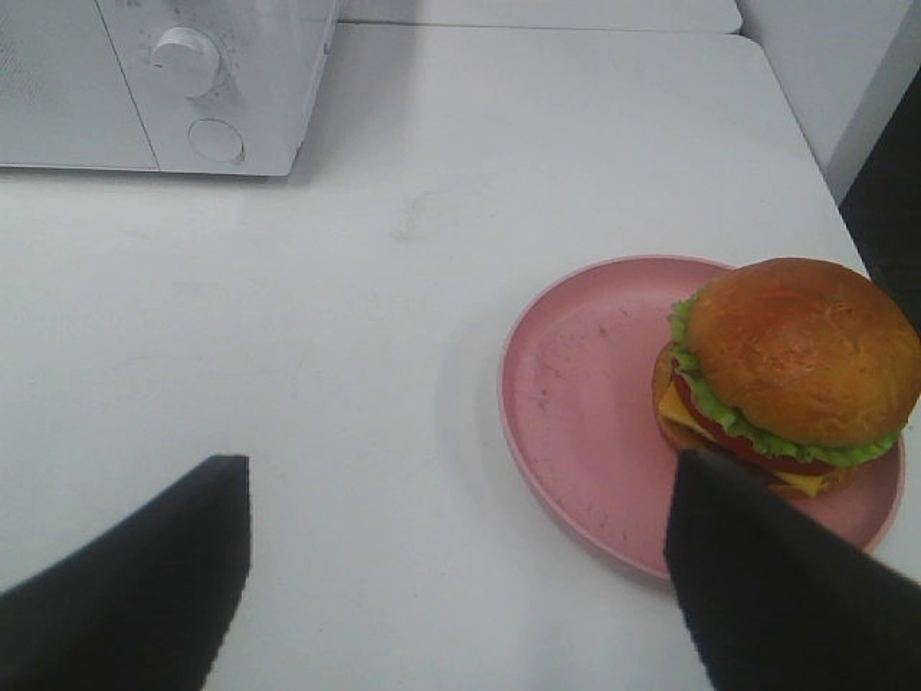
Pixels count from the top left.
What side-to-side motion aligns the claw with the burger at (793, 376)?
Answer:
144 millimetres to the right
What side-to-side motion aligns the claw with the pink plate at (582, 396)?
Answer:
74 millimetres to the right
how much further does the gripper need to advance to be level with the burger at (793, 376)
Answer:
173 millimetres
